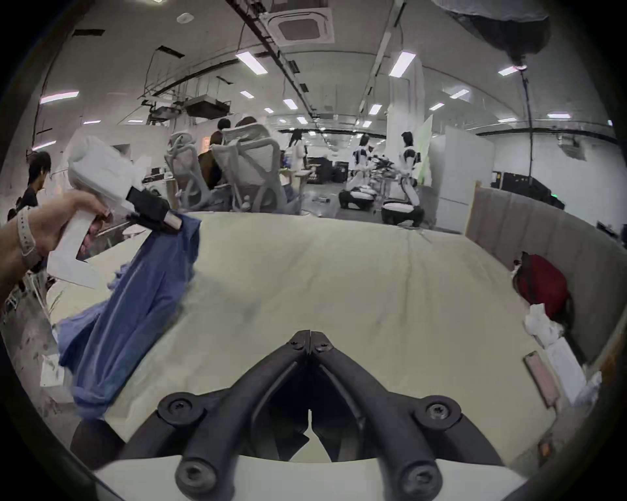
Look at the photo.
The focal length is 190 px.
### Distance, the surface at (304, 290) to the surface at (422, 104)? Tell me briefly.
Somewhere around 6.64 m.

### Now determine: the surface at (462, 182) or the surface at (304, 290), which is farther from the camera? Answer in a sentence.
The surface at (462, 182) is deeper.

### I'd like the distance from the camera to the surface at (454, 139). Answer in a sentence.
The depth is 2.01 m.

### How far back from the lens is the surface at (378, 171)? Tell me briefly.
Depth: 3.17 m.

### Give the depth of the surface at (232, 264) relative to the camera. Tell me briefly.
Depth: 0.54 m.

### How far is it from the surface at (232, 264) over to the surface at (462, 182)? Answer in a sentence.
That's roughly 3.36 m.

